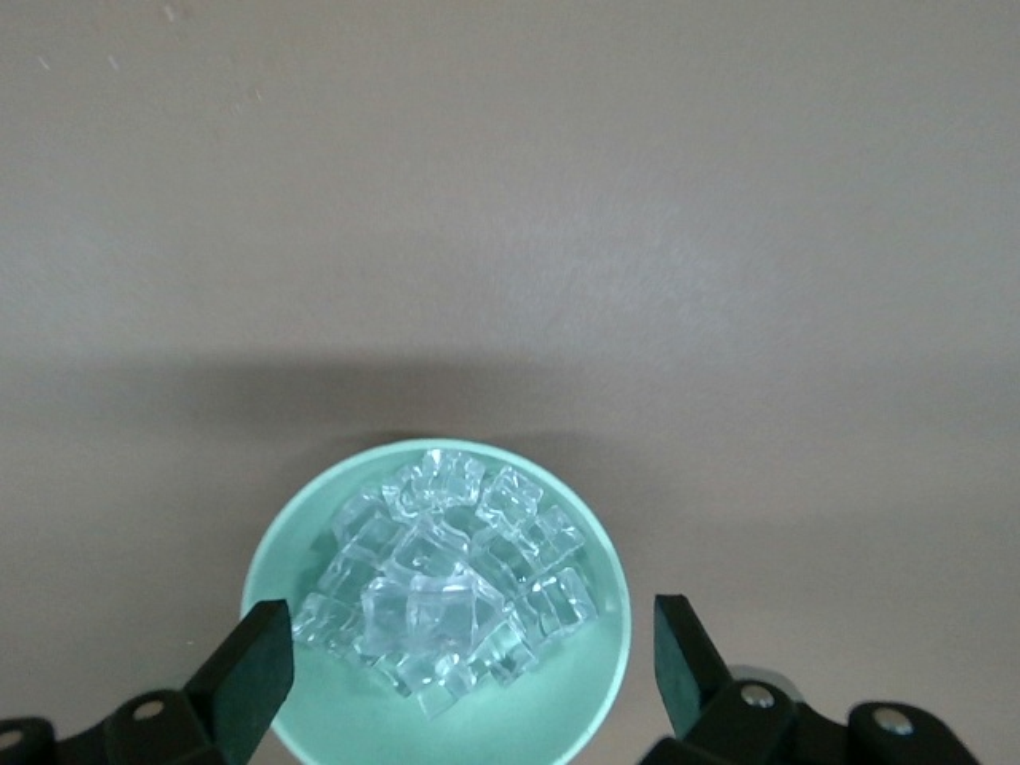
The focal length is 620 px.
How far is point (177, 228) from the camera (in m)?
0.249
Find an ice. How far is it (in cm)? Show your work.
Pixel: (507, 506)
Edge pixels: (486, 487), (533, 518)
Size in the image = sqrt((533 - 486)**2 + (518 - 487)**2) = 56 px
True size ~ 2.0 cm
Depth = focal length * true size / size in the image = 620 * 2.0 / 56 = 22.1 cm
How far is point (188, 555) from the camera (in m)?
0.260
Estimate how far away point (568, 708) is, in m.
0.221
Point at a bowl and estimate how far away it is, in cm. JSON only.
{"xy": [338, 716], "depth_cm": 23.0}
